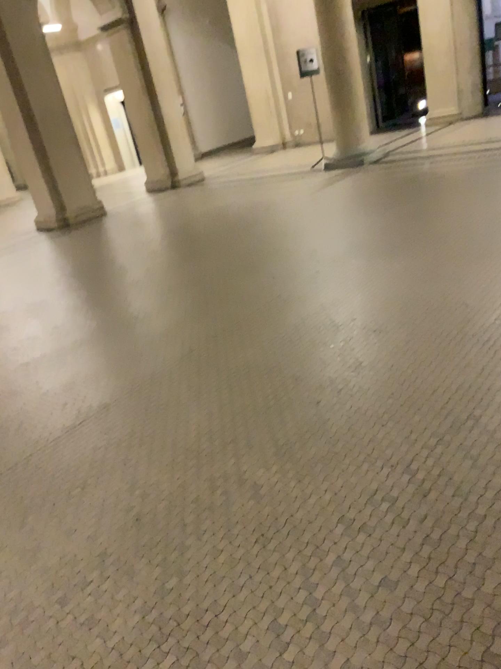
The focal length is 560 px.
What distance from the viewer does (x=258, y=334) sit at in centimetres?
342

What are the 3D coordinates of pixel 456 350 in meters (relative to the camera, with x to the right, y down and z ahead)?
(1.00, 0.11, 2.69)

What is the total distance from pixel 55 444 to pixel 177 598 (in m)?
1.30

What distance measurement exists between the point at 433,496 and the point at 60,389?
2.29 metres

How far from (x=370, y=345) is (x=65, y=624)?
6.29 ft

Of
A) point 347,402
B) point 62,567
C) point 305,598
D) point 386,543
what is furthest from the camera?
point 347,402

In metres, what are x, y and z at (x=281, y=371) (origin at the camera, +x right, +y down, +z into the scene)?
(0.17, 0.23, 2.90)

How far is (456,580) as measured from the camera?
1.54 m

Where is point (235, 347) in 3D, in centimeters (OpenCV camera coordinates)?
(-9, 12, 331)

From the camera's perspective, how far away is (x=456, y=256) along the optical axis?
3930 millimetres

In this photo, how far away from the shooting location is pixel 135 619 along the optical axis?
1.65 metres

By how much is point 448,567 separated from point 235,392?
1.43 meters

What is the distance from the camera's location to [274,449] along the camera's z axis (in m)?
2.29

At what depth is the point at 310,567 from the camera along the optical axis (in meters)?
1.69

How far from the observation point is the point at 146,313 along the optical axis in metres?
4.28

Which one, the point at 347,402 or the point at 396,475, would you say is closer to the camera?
the point at 396,475

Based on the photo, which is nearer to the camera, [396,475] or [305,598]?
[305,598]

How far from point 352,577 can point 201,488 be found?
0.73 m

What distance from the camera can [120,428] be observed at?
2.72m

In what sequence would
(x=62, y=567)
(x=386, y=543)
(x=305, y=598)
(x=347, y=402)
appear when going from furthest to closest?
(x=347, y=402) → (x=62, y=567) → (x=386, y=543) → (x=305, y=598)

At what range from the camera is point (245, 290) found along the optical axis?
426 centimetres

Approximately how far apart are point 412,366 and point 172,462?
1204mm

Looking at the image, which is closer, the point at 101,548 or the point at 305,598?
the point at 305,598
